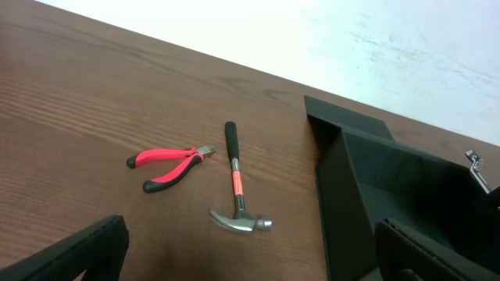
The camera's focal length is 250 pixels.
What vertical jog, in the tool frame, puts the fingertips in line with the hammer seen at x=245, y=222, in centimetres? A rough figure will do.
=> 12 centimetres down
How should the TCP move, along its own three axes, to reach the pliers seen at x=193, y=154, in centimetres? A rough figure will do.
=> 7 centimetres to the left, then 8 centimetres down, then 21 centimetres forward
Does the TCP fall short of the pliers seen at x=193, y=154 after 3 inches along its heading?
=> yep
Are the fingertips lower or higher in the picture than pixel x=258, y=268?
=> higher
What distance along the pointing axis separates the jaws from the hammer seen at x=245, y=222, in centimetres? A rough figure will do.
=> about 13 centimetres
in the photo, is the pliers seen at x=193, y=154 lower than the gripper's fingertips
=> nope
